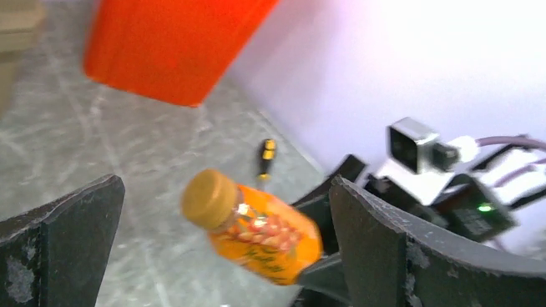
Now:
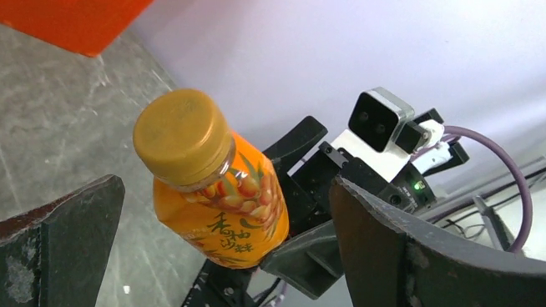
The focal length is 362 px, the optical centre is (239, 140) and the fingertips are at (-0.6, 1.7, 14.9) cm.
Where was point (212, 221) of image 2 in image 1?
[245, 251]
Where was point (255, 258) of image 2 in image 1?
[291, 276]
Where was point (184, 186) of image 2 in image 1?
[214, 230]
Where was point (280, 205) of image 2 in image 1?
[297, 235]
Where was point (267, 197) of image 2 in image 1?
[273, 230]
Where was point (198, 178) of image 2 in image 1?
[218, 223]
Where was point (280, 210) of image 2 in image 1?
[298, 239]
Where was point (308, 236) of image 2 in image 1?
[336, 257]
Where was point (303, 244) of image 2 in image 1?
[331, 263]
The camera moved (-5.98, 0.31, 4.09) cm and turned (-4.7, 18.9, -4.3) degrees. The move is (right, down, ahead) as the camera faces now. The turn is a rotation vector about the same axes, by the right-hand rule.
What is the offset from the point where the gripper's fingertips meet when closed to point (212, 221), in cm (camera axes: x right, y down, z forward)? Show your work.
In image 1: (245, 251)
Lens distortion: small
Corrected for the turn = (245, 251) rotated by (4.7, -18.9, 4.3) degrees = (115, 220)
Disparity in x = 115 - 212 = -97 px
Pixels from centre = 115 - 239 = -124 px
Depth = (focal length × move right - pixels from centre × move ahead) / disparity = (362 × (-5.98) - (-124) × 4.09) / (-97) = (-2164.76 - (-507.16)) / (-97) = -1657.6 / (-97) = 17.1 cm
Right of the camera = (x - centre x) × depth / focal length = (212 - 239) × 17.1 / 362 = -1.3 cm
Down from the camera = (y - centre y) × depth / focal length = (221 - 140) × 17.1 / 362 = 3.8 cm
From the fingertips = (right, down, depth) - fingertips = (-1.3, 3.8, 17.1) - (-0.6, 1.7, 14.9) = (-0.7, 2.1, 2.2) cm
Is that point where the fingertips would close? no
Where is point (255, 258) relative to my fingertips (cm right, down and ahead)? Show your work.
In image 1: (291, 276)
Lens distortion: small
Corrected for the turn = (291, 276) rotated by (4.7, -18.9, 4.3) degrees = (162, 243)
Disparity in x = 162 - 255 = -93 px
Pixels from centre = 162 - 239 = -77 px
Depth = (focal length × move right - pixels from centre × move ahead) / disparity = (362 × (-5.98) - (-77) × 4.09) / (-93) = (-2164.76 - (-314.93)) / (-93) = -1849.83 / (-93) = 19.9 cm
Right of the camera = (x - centre x) × depth / focal length = (255 - 239) × 19.9 / 362 = 0.9 cm
Down from the camera = (y - centre y) × depth / focal length = (258 - 140) × 19.9 / 362 = 6.5 cm
From the fingertips = (right, down, depth) - fingertips = (0.9, 6.5, 19.9) - (-0.6, 1.7, 14.9) = (1.5, 4.8, 5.0) cm
Is that point where the fingertips would close? no
